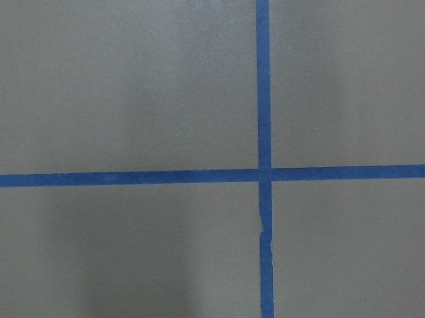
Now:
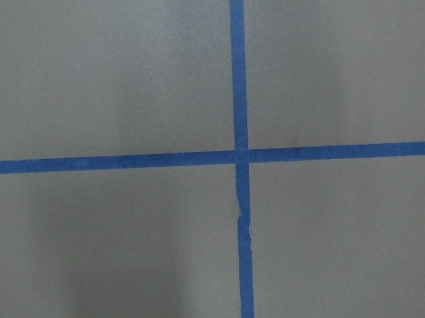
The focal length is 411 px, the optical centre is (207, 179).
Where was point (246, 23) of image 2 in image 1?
[272, 47]
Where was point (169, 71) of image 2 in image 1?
[196, 92]
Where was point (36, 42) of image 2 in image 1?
[70, 61]
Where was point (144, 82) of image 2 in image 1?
[172, 101]
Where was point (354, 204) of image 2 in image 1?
[373, 223]
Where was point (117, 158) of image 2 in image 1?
[145, 174]
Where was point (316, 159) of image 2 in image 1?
[336, 179]
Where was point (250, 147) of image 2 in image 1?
[273, 165]
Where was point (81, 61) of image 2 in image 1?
[112, 81]
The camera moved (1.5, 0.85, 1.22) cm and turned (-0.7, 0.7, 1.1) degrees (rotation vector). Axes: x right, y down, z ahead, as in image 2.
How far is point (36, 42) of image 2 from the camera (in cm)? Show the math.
Same point in image 1: (70, 61)
Lens distortion: small
Corrected for the turn = (70, 61) rotated by (0.7, -0.7, -1.1) degrees = (62, 58)
Shift in x = 62 - 36 = 26 px
Pixels from centre = 62 - 207 = -145 px
Depth = (focal length * move right - pixels from centre * move ahead) / shift = (411 * 1.5 - (-145) * 1.22) / 26 = (616.5 - (-176.9)) / 26 = 793.4 / 26 = 30.5 cm
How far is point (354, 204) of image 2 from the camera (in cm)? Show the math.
Same point in image 1: (373, 223)
Lens distortion: small
Corrected for the turn = (373, 223) rotated by (0.7, -0.7, -1.1) degrees = (368, 215)
Shift in x = 368 - 354 = 14 px
Pixels from centre = 368 - 207 = 161 px
Depth = (focal length * move right - pixels from centre * move ahead) / shift = (411 * 1.5 - 161 * 1.22) / 14 = (616.5 - 196.42) / 14 = 420.08 / 14 = 30.0 cm
